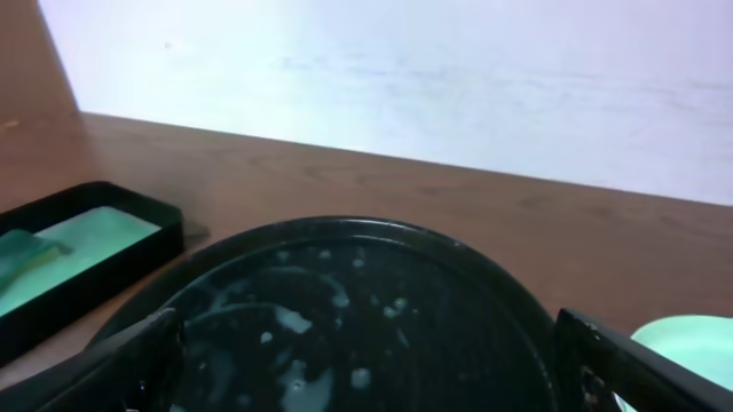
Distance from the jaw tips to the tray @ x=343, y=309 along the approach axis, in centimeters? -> 18.8
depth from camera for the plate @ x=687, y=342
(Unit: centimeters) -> 28.1
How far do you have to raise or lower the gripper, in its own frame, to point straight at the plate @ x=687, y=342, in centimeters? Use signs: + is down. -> 14.1
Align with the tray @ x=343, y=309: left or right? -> left
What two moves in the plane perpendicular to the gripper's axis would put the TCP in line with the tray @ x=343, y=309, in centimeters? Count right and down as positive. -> -1.9, 14.9
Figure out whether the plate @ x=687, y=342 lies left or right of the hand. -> right
